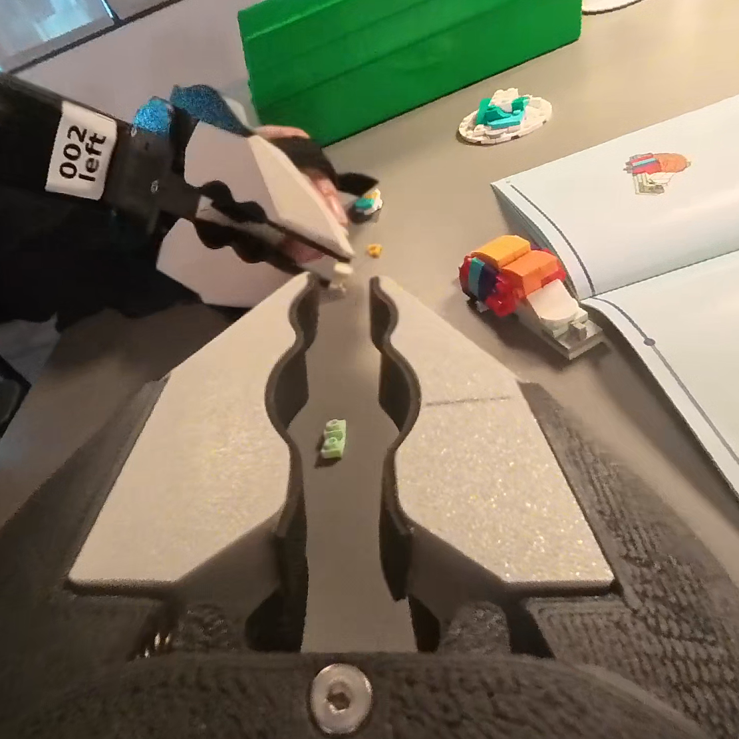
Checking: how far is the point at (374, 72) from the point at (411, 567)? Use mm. Approximately 438 mm.
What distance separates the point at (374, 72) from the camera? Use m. Estimated at 0.420 m.
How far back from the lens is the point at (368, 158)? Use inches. Approximately 16.1 in.
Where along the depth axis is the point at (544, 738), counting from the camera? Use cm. Close to 5.1 cm.
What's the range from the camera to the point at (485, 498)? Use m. I'd say 0.077 m.
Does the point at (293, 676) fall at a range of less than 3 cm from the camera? No
